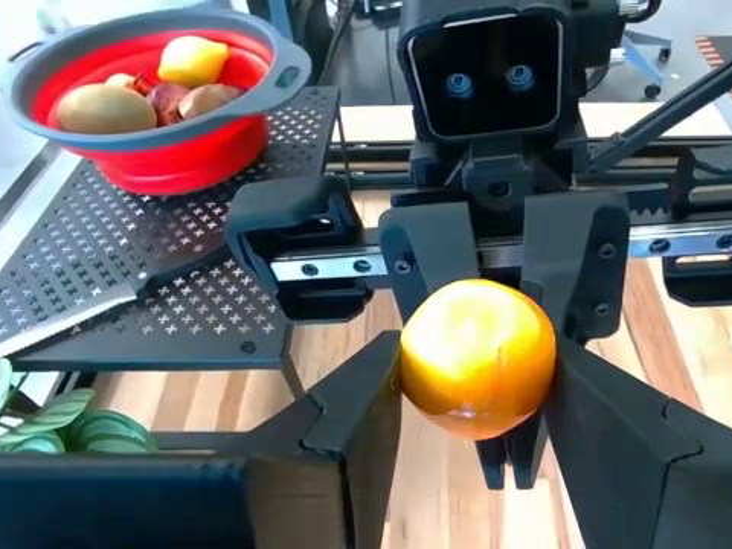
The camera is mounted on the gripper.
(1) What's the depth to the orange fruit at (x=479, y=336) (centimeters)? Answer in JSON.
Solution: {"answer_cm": 8.9}
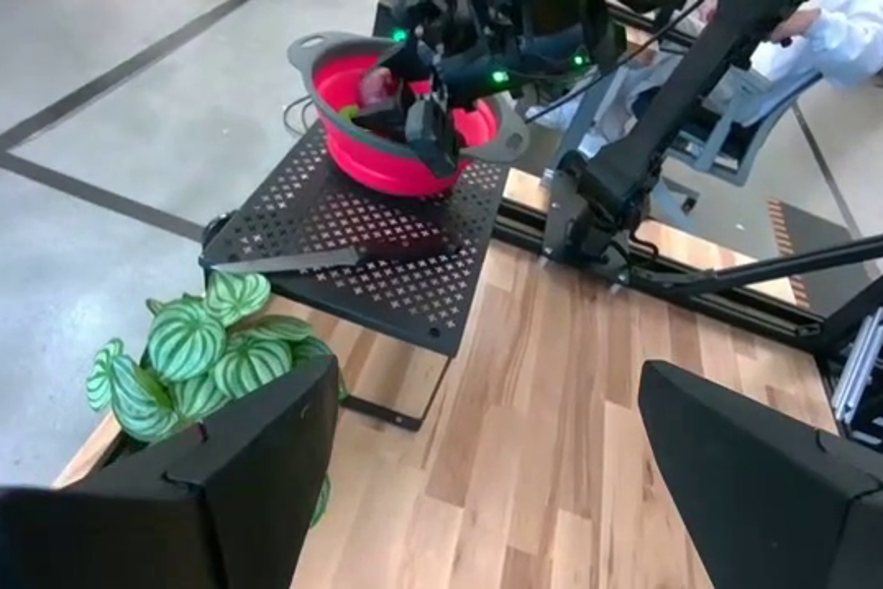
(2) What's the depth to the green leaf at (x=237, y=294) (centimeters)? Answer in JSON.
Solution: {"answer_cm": 39.6}
